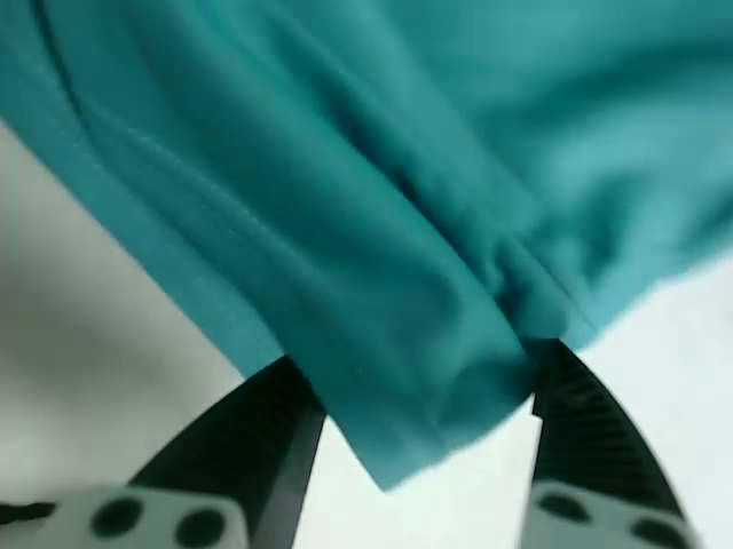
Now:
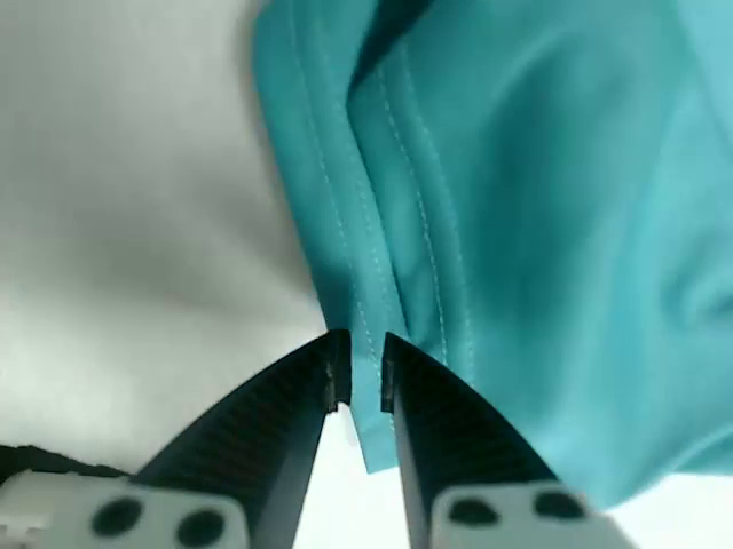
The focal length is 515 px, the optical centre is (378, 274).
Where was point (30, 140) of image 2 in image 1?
out of view
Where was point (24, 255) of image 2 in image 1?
out of view
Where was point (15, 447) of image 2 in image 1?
out of view
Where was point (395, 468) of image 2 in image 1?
hidden
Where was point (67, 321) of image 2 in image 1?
out of view
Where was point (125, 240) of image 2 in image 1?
out of view
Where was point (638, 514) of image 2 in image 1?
hidden
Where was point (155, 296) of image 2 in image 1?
[18, 322]
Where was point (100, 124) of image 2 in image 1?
out of view
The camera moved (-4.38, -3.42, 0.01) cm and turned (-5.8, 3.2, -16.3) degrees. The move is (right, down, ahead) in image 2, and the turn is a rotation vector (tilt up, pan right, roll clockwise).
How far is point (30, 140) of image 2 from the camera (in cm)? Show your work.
Match in image 1: out of view, so can't triangulate
Estimated depth ≈ 11.3 cm
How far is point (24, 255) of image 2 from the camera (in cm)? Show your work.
Match in image 1: out of view, so can't triangulate
Estimated depth ≈ 12.5 cm
